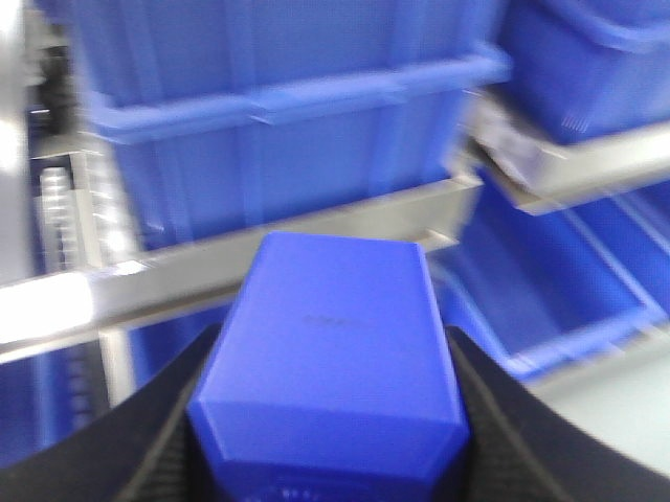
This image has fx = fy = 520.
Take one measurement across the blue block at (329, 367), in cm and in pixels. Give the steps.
Physical size ≈ 4.3 cm
Edges: (205, 367), (452, 367)
Size in pixels = 452 - 205 = 247 px
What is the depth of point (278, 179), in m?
0.497
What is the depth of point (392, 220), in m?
0.620
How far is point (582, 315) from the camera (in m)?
1.277
